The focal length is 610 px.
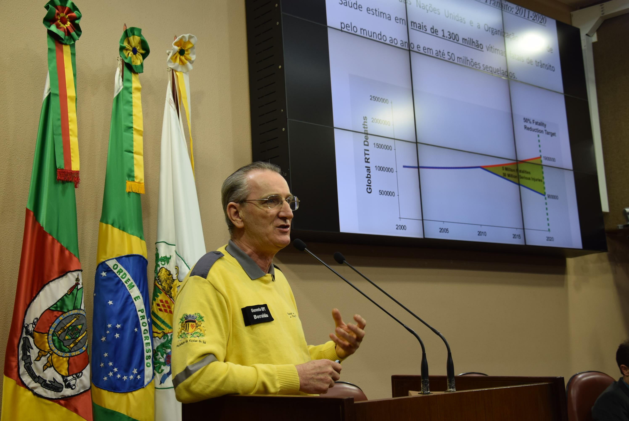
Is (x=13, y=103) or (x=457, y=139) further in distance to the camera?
(x=457, y=139)

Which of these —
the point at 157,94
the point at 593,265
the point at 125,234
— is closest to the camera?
the point at 125,234

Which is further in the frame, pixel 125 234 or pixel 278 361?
pixel 125 234

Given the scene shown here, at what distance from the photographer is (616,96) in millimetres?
5516

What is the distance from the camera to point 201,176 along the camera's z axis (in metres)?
3.27

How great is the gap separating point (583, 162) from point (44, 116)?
4.12 meters

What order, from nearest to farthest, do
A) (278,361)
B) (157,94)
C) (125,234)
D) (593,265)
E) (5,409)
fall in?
(278,361) < (5,409) < (125,234) < (157,94) < (593,265)

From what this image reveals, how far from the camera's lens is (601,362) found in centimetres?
506

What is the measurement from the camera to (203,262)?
72.2 inches

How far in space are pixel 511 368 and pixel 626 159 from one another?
7.47 ft

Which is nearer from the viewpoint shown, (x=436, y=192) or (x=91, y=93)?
(x=91, y=93)

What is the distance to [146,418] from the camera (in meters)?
2.49

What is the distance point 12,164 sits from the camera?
2.64 metres

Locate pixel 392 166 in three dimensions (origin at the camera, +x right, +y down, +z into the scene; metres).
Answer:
(0.48, -0.27, 3.77)

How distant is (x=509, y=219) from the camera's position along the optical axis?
4359 millimetres

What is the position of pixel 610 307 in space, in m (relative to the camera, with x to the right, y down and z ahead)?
(2.57, 0.84, 5.29)

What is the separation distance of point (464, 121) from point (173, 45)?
219 cm

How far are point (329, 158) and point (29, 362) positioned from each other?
1.85m

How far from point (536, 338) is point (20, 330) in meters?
3.75

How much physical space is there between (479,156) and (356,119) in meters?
1.13

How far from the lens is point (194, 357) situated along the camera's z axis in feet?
5.30

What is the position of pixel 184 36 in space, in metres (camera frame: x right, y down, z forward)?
(-0.63, -0.85, 2.97)

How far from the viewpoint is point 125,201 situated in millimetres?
2641
